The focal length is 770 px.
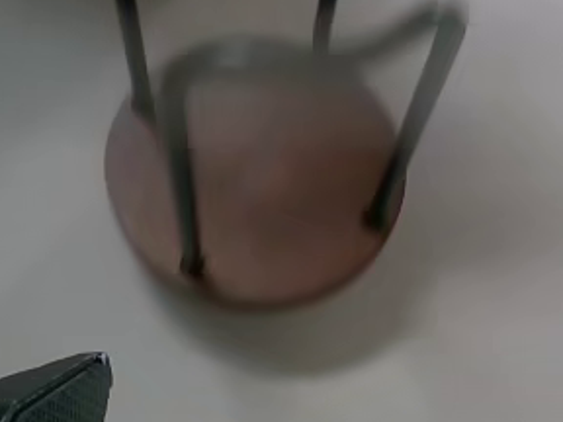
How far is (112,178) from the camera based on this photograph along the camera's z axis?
0.298 meters

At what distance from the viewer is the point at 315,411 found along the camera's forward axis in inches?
10.74

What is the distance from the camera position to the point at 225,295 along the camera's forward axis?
28.4 cm

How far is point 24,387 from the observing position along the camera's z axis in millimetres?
81

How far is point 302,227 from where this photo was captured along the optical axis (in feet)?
0.991

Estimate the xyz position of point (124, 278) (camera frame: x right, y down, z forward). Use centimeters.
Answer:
(-5.8, 2.5, 28.4)

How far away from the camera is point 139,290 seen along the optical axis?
28.3 centimetres

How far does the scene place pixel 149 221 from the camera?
0.959ft

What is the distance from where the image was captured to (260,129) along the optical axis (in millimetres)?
319

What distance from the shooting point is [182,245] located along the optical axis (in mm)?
288

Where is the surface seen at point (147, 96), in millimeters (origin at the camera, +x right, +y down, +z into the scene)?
(-54, -45, 320)
